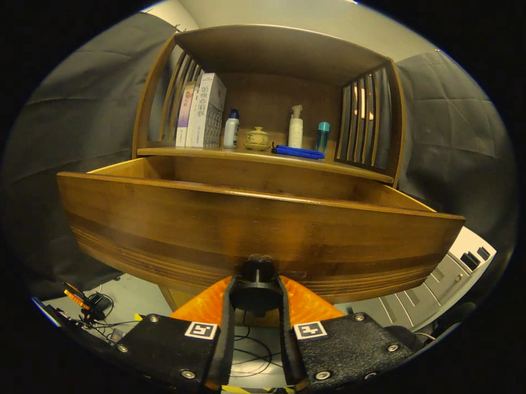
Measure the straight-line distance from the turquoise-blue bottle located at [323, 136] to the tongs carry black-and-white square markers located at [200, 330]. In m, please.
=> 0.58
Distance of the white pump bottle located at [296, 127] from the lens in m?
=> 0.51
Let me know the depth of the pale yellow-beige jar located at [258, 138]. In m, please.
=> 0.49
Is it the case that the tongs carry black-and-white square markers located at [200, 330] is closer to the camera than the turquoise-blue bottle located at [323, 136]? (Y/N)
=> Y
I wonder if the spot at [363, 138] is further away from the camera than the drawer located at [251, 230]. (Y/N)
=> Y
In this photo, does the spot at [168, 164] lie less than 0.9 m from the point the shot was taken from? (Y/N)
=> Y
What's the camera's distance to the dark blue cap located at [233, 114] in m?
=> 0.46
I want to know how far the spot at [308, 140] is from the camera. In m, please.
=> 0.60
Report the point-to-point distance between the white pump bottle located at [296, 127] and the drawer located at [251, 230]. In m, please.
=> 0.48
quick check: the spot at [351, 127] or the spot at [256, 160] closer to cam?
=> spot at [256, 160]
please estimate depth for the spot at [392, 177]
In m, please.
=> 0.30
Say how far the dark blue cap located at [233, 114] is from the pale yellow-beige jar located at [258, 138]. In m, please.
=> 0.11
